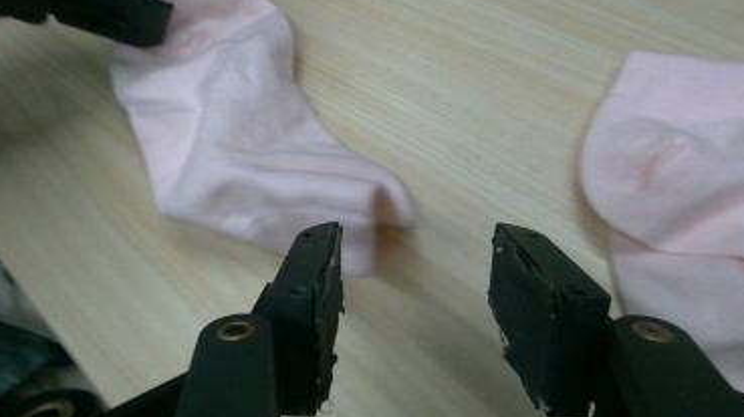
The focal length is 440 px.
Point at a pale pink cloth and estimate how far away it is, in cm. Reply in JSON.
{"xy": [255, 176], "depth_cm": 14.8}
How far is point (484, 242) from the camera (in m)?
0.14
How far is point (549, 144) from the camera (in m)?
0.15
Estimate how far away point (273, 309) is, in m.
0.07
